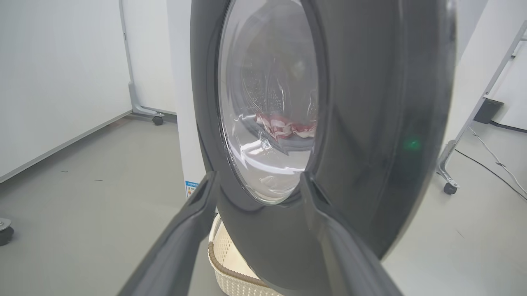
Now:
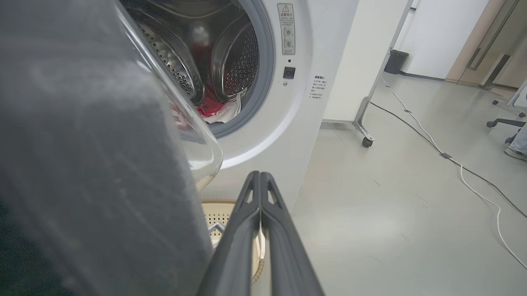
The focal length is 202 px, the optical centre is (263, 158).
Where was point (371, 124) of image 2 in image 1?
[454, 171]
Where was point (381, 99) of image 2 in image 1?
[467, 148]
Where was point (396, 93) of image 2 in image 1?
[486, 143]
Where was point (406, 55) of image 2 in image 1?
[501, 104]
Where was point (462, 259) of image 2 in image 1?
out of view
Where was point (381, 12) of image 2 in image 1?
[476, 57]
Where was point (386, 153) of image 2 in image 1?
[472, 204]
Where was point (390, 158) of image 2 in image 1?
[478, 211]
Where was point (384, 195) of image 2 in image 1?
[468, 248]
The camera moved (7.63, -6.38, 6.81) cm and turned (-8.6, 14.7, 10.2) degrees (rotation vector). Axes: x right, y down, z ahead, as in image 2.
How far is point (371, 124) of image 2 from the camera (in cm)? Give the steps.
In image 1: (454, 171)
Lens distortion: too large to triangulate
Estimated depth ≈ 143.1 cm
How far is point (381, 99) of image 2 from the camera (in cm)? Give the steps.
In image 1: (467, 148)
Lens distortion: too large to triangulate
Estimated depth ≈ 191.6 cm
